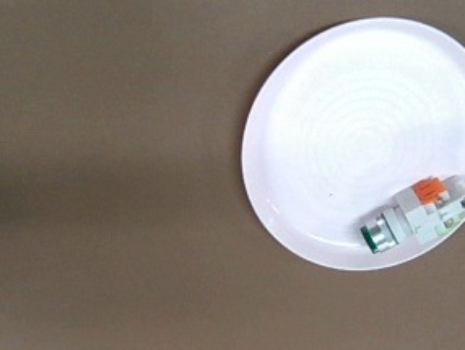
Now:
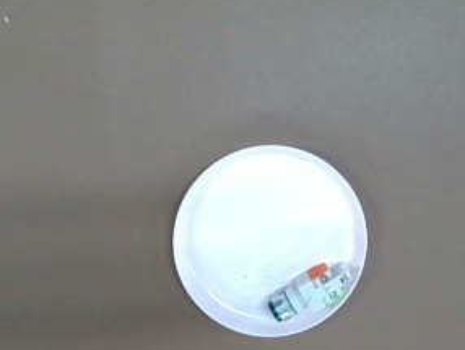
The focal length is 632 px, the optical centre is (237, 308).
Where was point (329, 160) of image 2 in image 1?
[459, 38]
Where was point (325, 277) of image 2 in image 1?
[442, 200]
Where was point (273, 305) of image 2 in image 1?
[369, 232]
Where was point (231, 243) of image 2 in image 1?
[317, 151]
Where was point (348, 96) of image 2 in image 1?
out of view
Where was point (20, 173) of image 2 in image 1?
[30, 56]
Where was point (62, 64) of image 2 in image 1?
out of view
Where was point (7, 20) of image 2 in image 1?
out of view
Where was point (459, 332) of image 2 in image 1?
out of view
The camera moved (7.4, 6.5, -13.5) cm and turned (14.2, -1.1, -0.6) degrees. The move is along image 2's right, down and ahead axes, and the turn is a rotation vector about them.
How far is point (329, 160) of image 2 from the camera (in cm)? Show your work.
Match in image 1: (459, 38)
Lens distortion: small
Corrected for the turn = (459, 38) rotated by (-14.2, 1.1, 0.6) degrees = (459, 210)
Shift in x = 459 - 329 = 130 px
Pixels from centre = 459 - 237 = 222 px
Depth = (focal length * move right - pixels from centre * move ahead) / shift = (632 * 7.4 - 222 * (-13.5)) / 130 = (4676.8 - (-2997)) / 130 = 7673.8 / 130 = 59.0 cm
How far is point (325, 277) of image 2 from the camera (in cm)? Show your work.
Match in image 1: (442, 200)
Lens distortion: small
Corrected for the turn = (442, 200) rotated by (-14.2, 1.1, 0.6) degrees = (454, 360)
Shift in x = 454 - 325 = 129 px
Pixels from centre = 454 - 237 = 217 px
Depth = (focal length * move right - pixels from centre * move ahead) / shift = (632 * 7.4 - 217 * (-13.5)) / 129 = (4676.8 - (-2929.5)) / 129 = 7606.3 / 129 = 59.0 cm
